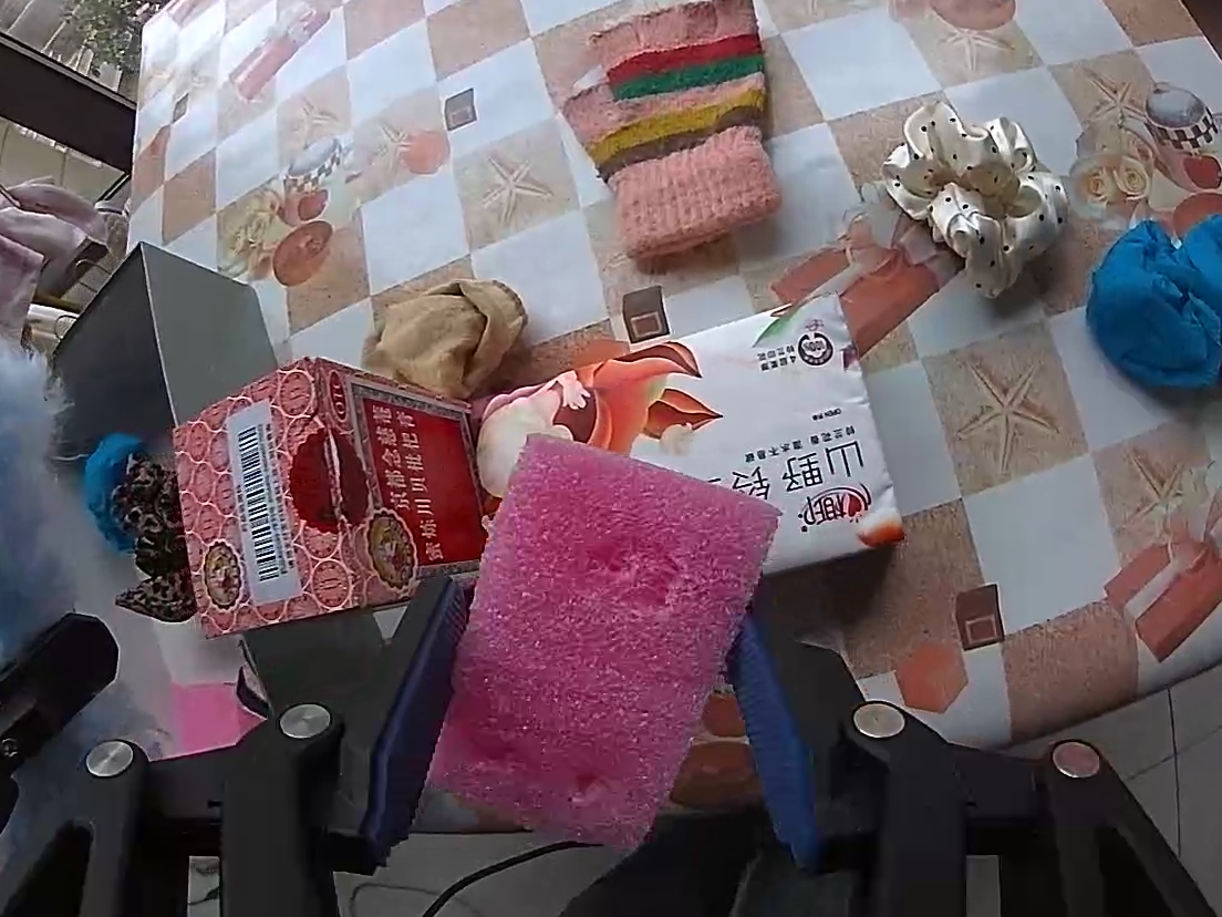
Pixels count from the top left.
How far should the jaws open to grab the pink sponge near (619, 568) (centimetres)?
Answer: 4.1 cm
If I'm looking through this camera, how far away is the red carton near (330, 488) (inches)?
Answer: 7.4 in
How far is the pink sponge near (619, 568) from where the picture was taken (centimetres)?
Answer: 10.6 cm
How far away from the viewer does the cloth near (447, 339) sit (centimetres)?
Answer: 29.5 cm
